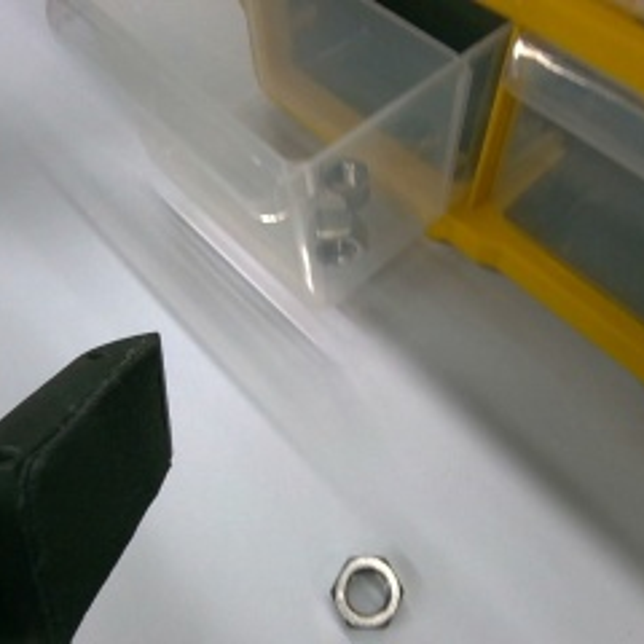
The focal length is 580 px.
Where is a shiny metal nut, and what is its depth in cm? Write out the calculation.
Pixel: (360, 564)
Edges: (334, 593), (401, 593)
Span in pixels = 401 - 334 = 67 px
True span ≈ 2.1 cm
Distance from the camera = focal length × true span / span in pixels = 580 × 2.1 / 67 = 18.2 cm
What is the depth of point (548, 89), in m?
0.170
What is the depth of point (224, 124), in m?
0.152
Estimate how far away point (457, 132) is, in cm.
19.6
